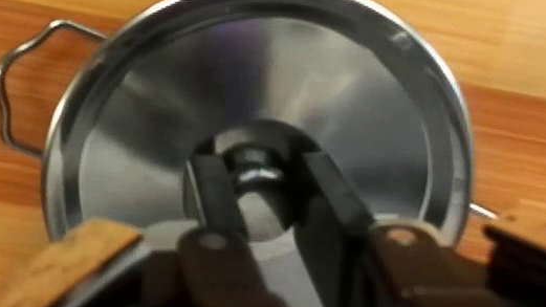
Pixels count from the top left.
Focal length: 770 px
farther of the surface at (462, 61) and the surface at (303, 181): surface at (462, 61)
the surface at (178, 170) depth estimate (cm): 17.9
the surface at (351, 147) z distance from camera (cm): 18.4
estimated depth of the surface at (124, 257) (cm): 11.7
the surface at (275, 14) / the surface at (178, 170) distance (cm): 4.2
